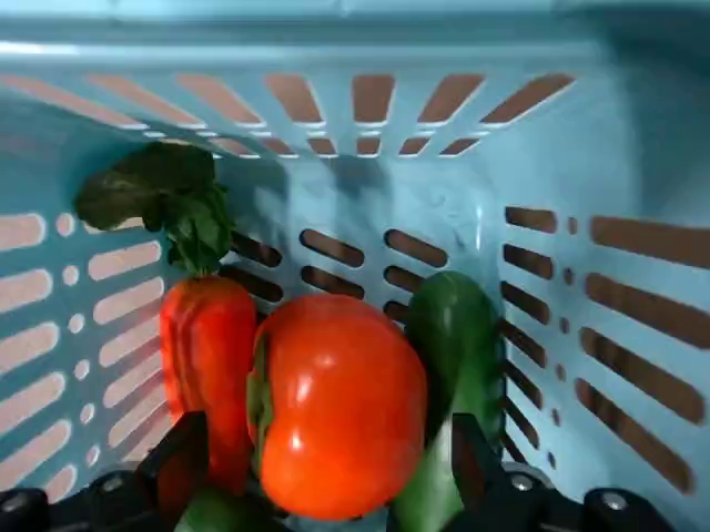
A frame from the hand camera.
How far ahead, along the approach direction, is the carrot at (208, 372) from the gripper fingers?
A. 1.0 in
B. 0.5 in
A. 1.0 in
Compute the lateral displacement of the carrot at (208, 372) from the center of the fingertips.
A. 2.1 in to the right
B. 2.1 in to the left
B. 2.1 in to the left
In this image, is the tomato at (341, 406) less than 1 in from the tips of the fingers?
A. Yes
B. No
A. Yes
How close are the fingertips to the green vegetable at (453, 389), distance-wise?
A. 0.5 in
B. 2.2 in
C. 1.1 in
B. 2.2 in
